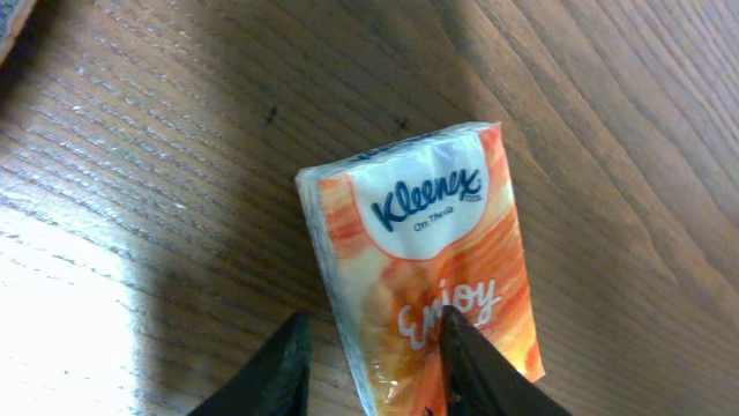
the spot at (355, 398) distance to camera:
0.110m.
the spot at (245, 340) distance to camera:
0.097m.
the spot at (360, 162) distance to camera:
0.087m.
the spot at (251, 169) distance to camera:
0.095m.
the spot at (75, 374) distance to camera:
0.082m.
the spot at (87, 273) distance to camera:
0.082m.
